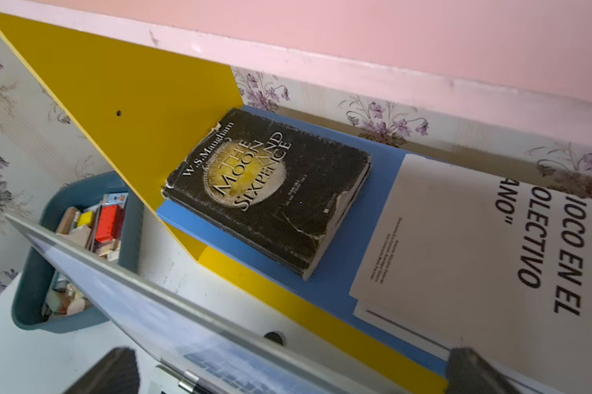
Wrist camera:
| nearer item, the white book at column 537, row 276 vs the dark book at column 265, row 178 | white book |
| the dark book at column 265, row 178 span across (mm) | 146 |
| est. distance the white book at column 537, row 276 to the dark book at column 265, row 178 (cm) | 27 |
